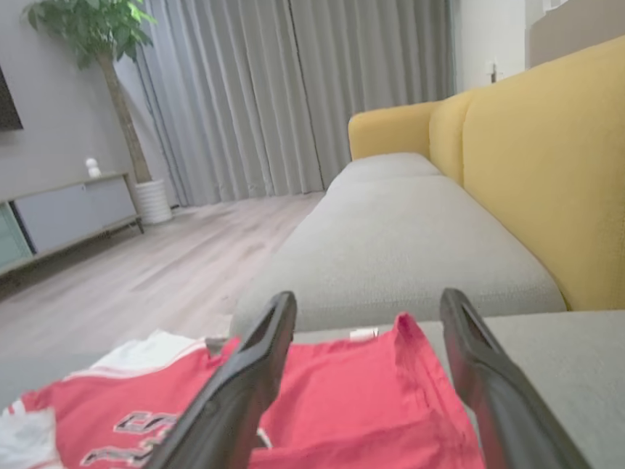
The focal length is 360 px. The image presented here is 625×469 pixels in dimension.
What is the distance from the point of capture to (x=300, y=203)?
10.485 ft

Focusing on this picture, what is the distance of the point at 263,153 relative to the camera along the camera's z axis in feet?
12.380

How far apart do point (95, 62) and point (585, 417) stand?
3.969 meters

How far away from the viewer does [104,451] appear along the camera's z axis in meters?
0.275

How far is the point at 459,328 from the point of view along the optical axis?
86 millimetres

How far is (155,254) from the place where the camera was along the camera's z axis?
238.6cm

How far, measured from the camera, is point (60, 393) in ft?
1.204

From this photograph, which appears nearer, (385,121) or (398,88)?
(385,121)

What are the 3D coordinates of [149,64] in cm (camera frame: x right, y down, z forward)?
(-151.6, -159.7, 375.5)

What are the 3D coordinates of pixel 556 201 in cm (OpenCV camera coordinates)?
(40.7, -5.8, 55.5)

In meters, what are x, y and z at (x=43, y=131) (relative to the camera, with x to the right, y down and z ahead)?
(-1.850, -0.701, 2.767)

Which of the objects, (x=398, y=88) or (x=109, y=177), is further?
(x=398, y=88)

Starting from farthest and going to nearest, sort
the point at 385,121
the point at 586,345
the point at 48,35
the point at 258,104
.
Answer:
1. the point at 258,104
2. the point at 48,35
3. the point at 385,121
4. the point at 586,345

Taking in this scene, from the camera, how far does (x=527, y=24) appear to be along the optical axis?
142.7 cm

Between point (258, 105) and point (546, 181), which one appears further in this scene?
point (258, 105)

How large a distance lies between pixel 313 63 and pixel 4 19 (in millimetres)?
2172

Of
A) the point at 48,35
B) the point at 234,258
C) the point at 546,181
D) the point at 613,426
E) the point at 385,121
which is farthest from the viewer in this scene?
the point at 48,35

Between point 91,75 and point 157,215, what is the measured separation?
1213 millimetres

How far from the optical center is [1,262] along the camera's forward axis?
2.009 m

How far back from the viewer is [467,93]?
1601 millimetres

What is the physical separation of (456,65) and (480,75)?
962 millimetres

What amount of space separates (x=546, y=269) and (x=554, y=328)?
298 millimetres

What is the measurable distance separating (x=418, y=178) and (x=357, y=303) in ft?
3.103
